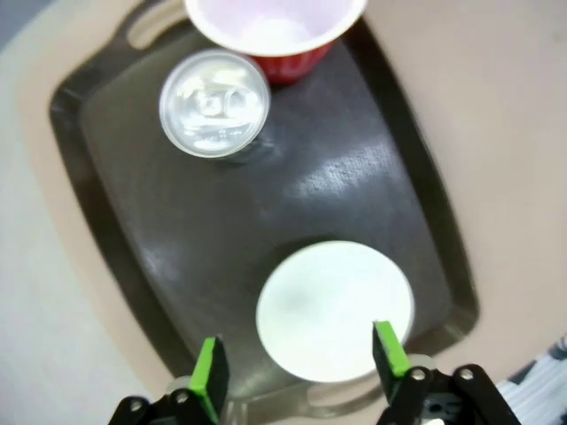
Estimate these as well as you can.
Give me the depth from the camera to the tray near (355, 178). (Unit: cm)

26.3

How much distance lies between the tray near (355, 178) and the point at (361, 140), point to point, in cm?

3.3

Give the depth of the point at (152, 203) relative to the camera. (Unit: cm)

25.9

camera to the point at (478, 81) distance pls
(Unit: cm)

24.1

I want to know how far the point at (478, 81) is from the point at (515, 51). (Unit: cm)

7.4

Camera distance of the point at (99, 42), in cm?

23.2

